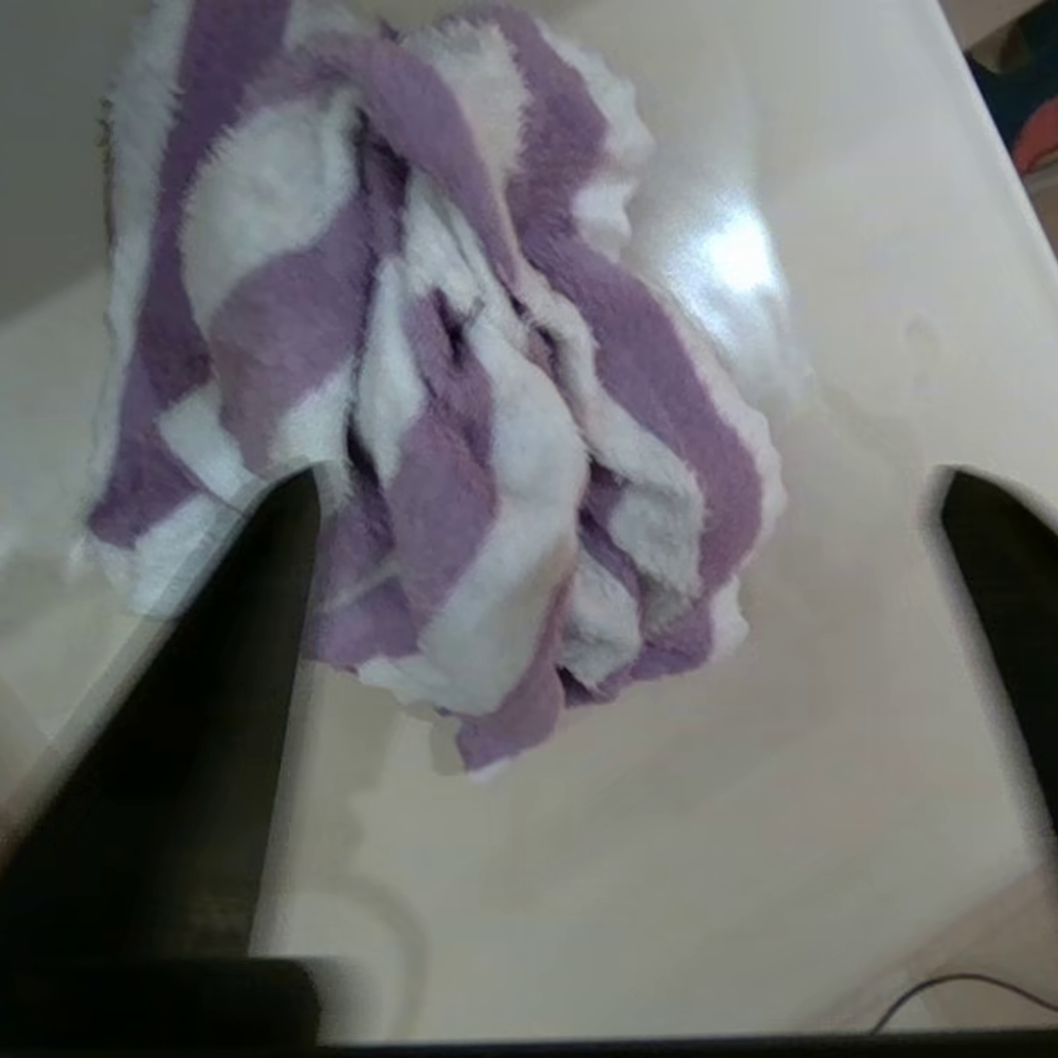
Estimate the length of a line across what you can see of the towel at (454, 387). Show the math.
Real span ~ 17.6 cm
Edges: (119, 369), (750, 403)
Span in pixels = sqrt((750 - 119)**2 + (403 - 369)**2) = 632 px
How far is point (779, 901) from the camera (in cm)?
32.1
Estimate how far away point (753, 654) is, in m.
0.310
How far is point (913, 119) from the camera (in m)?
0.297
